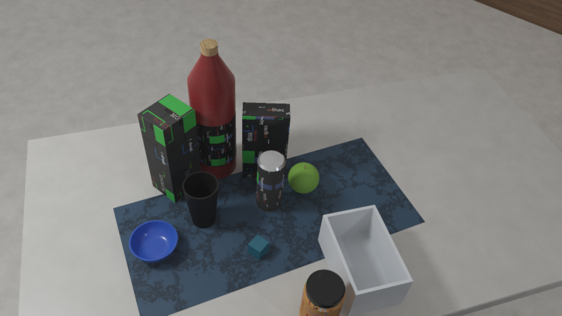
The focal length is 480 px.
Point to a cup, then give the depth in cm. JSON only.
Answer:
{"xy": [202, 205], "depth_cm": 87.9}

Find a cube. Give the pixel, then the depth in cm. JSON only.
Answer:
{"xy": [258, 247], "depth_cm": 89.1}

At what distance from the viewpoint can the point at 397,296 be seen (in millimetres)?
830

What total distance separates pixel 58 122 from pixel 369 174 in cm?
158.1

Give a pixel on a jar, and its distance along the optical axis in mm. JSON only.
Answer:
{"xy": [322, 294], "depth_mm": 754}

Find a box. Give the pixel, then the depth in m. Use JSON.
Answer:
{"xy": [170, 144], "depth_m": 0.868}

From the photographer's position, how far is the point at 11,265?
163.8 centimetres

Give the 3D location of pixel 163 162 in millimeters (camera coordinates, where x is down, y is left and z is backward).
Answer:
(8, 220, -904)

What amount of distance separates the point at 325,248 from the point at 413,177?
0.295m

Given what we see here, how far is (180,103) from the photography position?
0.883 meters

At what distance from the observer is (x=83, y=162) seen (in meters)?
1.042

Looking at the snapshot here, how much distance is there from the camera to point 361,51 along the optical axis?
8.554ft

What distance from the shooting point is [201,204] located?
0.873 metres

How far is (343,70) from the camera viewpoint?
8.140 ft

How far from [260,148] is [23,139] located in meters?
1.488

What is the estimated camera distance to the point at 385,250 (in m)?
0.877

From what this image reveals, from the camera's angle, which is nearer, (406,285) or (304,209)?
(406,285)

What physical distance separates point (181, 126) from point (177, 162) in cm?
8.1

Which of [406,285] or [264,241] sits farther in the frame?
[264,241]

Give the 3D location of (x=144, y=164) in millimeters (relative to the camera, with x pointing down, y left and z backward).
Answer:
(14, 296, -1048)

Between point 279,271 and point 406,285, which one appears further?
point 279,271
